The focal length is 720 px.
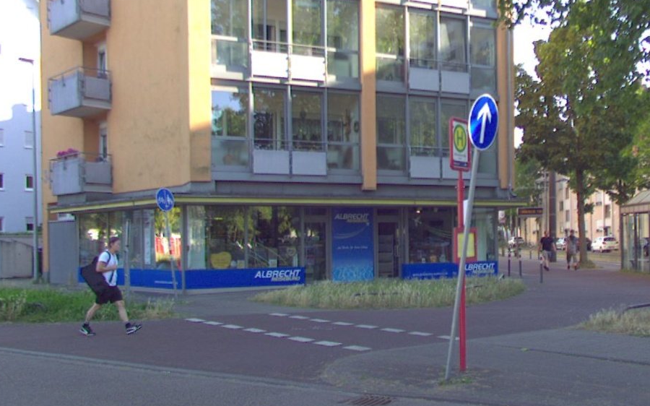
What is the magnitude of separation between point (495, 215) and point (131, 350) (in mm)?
16314

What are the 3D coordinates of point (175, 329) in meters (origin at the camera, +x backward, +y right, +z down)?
(-13.81, -2.80, 2.33)

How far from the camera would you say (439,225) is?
28.0 m

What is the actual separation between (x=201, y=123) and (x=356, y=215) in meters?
5.93

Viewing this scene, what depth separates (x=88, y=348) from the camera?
11485mm

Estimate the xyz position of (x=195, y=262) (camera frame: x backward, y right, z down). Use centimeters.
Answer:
(-2148, -376, 171)

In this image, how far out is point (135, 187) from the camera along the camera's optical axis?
23.6 meters

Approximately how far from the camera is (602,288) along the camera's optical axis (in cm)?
2043

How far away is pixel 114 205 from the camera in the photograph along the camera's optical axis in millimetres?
22378

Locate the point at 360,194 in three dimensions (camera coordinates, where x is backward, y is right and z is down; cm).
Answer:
(-2218, 113, -24)

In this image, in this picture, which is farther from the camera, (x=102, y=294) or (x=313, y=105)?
(x=313, y=105)

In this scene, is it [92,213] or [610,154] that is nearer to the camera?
[92,213]

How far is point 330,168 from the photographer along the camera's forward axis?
23180 mm

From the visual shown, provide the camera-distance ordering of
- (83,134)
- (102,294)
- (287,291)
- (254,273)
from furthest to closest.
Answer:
(83,134)
(254,273)
(287,291)
(102,294)

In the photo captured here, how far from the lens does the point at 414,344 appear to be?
445 inches

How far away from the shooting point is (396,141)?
2411 centimetres

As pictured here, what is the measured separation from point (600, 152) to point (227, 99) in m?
16.5

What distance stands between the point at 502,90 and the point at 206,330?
14.5 metres

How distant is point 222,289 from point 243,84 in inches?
228

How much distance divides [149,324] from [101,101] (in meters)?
12.3

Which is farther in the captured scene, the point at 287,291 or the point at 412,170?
the point at 412,170

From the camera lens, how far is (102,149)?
89.1ft

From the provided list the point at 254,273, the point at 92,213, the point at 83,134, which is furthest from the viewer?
the point at 83,134
